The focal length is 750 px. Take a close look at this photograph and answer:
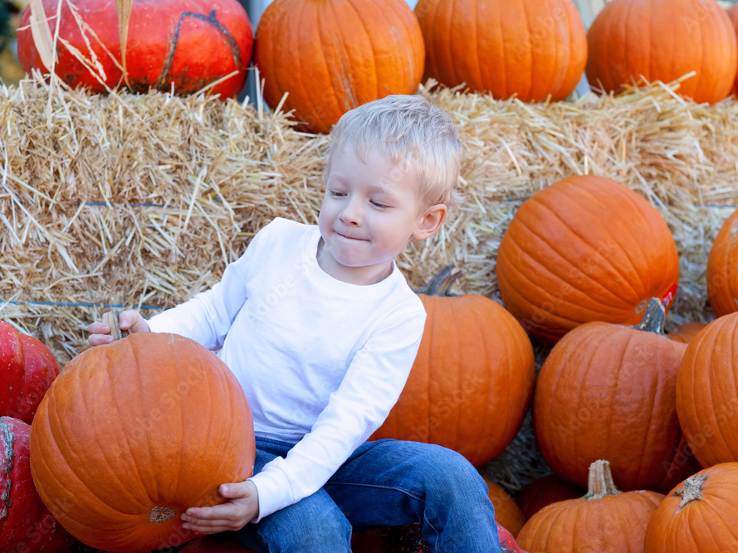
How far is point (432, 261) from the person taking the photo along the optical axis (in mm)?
2859

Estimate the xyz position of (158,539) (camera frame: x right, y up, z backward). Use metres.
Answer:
(-0.43, -0.54, -1.55)

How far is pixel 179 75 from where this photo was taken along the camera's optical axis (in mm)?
2717

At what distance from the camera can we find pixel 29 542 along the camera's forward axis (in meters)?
1.67

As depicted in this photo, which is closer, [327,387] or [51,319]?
[327,387]

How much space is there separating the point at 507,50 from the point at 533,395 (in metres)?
1.38

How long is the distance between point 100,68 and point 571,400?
6.24ft

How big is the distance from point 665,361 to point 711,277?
0.64 m

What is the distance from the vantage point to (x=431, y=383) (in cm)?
233

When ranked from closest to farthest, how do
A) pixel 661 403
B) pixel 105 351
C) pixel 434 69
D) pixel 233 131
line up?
pixel 105 351 < pixel 661 403 < pixel 233 131 < pixel 434 69

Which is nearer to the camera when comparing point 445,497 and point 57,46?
point 445,497

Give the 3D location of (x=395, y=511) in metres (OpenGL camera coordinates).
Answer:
(0.06, -0.53, -1.69)

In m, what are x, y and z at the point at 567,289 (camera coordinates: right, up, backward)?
(0.70, -0.05, -2.65)

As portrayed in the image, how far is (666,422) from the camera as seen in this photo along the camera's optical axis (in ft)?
7.34

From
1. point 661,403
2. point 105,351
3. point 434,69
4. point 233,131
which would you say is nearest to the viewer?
point 105,351

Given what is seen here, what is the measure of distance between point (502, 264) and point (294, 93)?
1.02m

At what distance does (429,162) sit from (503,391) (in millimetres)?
970

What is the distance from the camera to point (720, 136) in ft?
10.6

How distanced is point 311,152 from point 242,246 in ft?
1.41

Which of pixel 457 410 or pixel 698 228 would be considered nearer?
pixel 457 410

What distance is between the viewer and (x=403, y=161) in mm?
1687

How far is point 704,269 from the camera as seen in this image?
123 inches

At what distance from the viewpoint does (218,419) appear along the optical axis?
1.48 m
